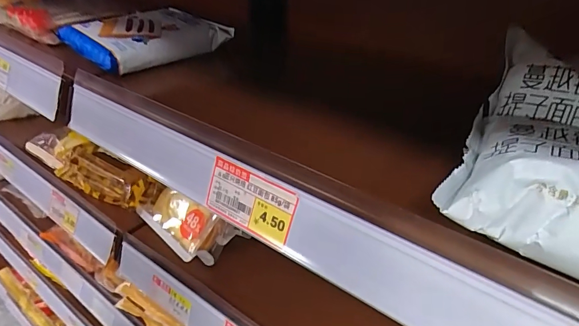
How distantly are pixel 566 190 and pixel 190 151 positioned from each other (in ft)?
0.730

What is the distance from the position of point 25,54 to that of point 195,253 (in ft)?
0.887

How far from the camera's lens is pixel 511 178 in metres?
0.181

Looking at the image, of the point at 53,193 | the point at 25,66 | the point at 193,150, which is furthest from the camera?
the point at 53,193

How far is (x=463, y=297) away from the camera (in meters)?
0.192

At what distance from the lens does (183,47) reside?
0.403 meters

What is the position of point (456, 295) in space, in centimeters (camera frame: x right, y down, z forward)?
(8.2, 6.5, 19.4)

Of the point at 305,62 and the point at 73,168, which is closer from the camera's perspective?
the point at 73,168

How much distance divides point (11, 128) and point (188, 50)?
0.459 m

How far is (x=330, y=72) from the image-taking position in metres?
0.624

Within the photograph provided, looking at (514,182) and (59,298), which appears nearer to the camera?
(514,182)

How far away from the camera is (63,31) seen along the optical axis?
0.418m

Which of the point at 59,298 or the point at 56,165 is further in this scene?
the point at 59,298

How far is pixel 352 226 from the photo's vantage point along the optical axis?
22.0cm

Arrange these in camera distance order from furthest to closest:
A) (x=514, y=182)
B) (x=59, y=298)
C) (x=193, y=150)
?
(x=59, y=298)
(x=193, y=150)
(x=514, y=182)

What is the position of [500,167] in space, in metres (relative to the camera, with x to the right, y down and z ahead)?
(0.099, 0.002, 0.185)

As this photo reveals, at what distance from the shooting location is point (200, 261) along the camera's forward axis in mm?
444

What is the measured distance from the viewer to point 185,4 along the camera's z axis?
0.515m

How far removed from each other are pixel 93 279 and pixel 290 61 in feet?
1.623

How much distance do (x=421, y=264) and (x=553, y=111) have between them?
5.14 inches

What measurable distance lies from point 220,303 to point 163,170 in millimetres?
171

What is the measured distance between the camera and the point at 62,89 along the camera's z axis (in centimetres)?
36.5

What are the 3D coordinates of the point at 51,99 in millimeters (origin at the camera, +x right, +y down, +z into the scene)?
(-227, -60, 376)
